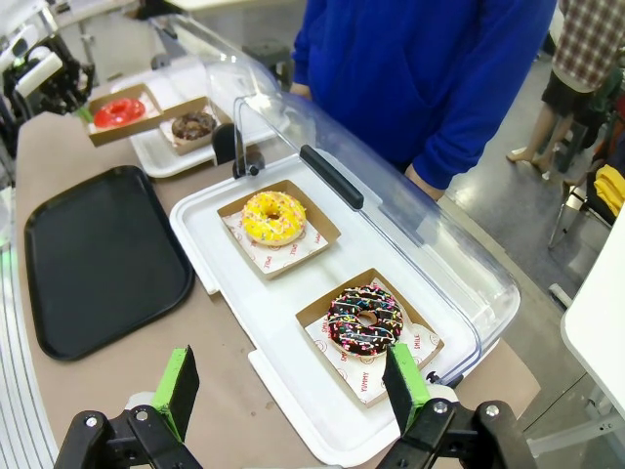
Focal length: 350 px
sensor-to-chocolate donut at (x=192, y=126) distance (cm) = 65.9
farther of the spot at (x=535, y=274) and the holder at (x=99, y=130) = spot at (x=535, y=274)
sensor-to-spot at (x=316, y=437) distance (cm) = 34.3
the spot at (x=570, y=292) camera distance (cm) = 151.2
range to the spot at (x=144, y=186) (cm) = 58.9
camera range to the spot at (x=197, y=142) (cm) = 64.0
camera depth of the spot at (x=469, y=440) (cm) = 8.3
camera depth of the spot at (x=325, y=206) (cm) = 57.6
